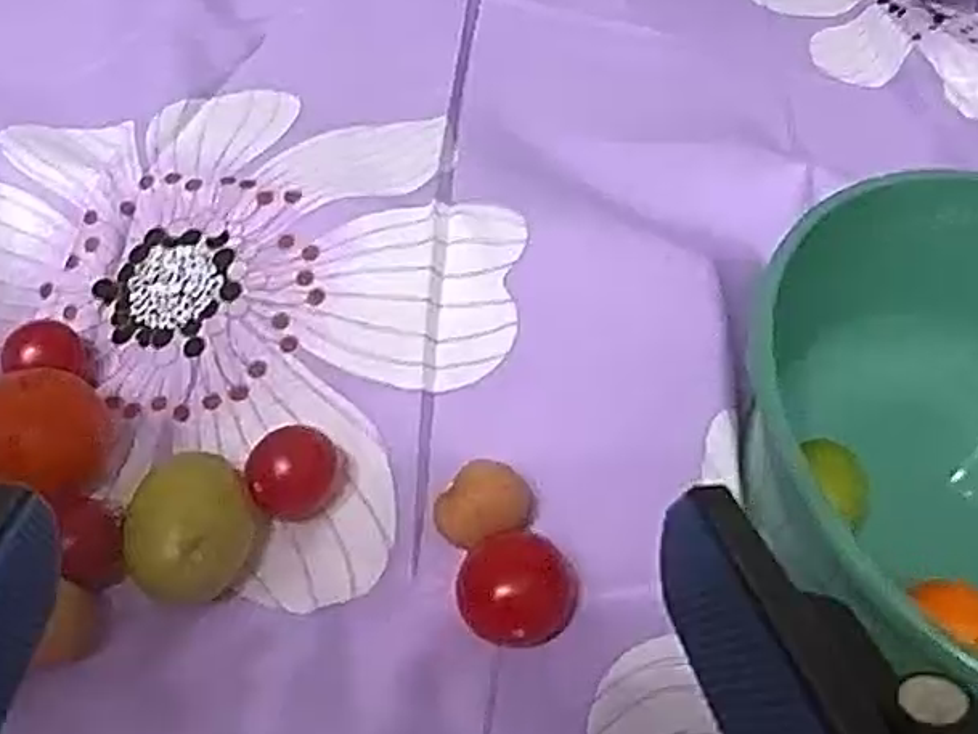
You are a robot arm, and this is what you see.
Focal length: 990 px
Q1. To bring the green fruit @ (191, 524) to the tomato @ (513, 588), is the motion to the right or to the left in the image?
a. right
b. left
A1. a

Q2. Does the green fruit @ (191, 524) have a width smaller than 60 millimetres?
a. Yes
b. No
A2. a

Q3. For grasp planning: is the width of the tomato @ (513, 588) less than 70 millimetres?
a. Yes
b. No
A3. a

